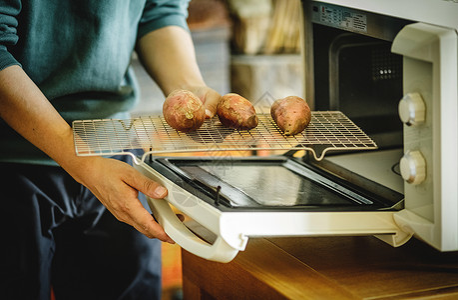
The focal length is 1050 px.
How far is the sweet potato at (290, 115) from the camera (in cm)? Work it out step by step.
Edge pixels: (271, 115), (311, 115)
Real span ≈ 6.3 cm
Span in the image = 311 - 271 = 40 px
Depth = focal length × real span / span in the image = 1050 × 6.3 / 40 = 165.4 cm
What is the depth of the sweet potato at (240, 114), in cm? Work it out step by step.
Edge pixels: (216, 112), (256, 112)
Real span ≈ 6.2 cm
Span in the image = 256 - 216 = 40 px
Depth = focal length × real span / span in the image = 1050 × 6.2 / 40 = 162.8 cm
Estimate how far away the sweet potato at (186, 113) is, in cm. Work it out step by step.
Edge pixels: (162, 111), (205, 111)
Real span ≈ 6.7 cm
Span in the image = 205 - 162 = 43 px
Depth = focal length × real span / span in the image = 1050 × 6.7 / 43 = 163.6 cm
